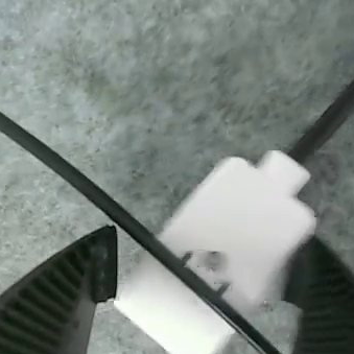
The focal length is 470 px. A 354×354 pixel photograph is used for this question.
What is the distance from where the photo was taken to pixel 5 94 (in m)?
0.16

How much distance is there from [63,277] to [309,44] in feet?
0.30

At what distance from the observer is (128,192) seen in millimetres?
152

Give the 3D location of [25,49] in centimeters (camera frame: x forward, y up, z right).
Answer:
(15.8, 4.4, -5.2)

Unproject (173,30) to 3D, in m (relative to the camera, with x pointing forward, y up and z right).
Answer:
(0.146, 0.046, -0.001)

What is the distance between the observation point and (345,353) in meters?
0.09

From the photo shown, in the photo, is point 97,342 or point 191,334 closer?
point 191,334

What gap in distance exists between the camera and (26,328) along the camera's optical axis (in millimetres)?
91

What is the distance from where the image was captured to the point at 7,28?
0.16m

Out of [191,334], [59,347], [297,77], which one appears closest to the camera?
[59,347]

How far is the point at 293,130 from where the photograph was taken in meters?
0.14

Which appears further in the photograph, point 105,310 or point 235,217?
point 105,310

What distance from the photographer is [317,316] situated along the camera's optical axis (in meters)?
0.10

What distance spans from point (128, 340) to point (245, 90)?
0.09 metres

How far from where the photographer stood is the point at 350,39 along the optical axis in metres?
0.14

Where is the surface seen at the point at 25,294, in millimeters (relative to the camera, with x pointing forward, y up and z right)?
(99, -25, -32)

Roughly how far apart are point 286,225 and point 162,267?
3.1 centimetres

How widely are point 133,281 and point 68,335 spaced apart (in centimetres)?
2.6

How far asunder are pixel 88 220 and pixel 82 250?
0.04 m

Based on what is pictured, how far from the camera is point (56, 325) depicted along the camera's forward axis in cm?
9.3

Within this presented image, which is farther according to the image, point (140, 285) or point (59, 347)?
point (140, 285)

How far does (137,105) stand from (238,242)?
0.06 m

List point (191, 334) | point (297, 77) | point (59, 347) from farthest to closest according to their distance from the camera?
point (297, 77), point (191, 334), point (59, 347)
